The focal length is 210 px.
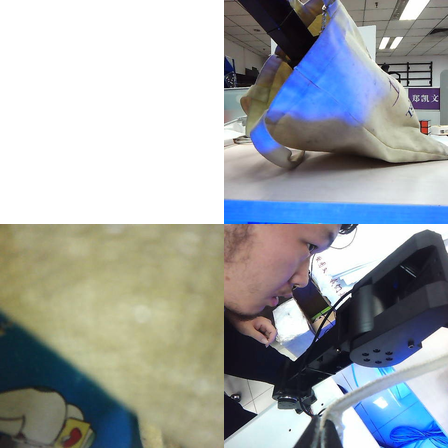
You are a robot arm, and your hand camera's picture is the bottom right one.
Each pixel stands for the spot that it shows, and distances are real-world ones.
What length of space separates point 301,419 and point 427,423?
78.9 centimetres

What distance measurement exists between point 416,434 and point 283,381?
90.6 centimetres

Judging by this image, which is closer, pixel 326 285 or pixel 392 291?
pixel 392 291

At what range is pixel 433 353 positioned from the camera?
473 mm

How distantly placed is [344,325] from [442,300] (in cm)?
12.0

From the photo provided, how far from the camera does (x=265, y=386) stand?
1.514 metres

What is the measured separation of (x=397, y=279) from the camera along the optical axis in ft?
0.691

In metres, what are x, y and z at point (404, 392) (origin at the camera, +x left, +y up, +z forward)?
(-0.371, -0.305, 1.147)

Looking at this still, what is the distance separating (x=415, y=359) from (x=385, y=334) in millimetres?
338

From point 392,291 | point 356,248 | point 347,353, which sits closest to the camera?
point 392,291

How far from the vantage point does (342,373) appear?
4.344 ft

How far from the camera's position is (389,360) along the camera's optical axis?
0.702 feet

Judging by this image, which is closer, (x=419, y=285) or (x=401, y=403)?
(x=419, y=285)

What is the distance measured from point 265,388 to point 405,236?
51.90 inches

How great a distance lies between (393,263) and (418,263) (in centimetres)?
2.3

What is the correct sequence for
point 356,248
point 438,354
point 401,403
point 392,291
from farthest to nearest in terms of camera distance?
1. point 401,403
2. point 356,248
3. point 438,354
4. point 392,291

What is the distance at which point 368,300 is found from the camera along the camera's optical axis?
21.1 centimetres

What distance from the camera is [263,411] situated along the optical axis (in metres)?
0.548

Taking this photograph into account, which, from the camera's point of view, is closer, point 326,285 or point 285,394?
point 285,394

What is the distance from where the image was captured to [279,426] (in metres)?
0.513

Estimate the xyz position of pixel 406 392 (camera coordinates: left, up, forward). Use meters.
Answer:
(-0.383, -0.305, 1.143)

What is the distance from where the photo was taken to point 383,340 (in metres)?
0.184

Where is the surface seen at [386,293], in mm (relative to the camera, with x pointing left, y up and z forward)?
(-51, 44, 215)
